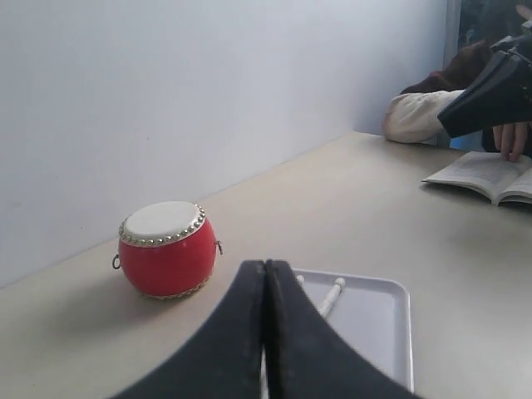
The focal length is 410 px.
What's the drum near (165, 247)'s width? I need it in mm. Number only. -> 134
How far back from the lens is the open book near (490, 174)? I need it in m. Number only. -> 0.773
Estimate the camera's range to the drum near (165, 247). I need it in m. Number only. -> 0.534
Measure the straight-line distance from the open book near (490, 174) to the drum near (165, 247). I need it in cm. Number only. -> 60.8
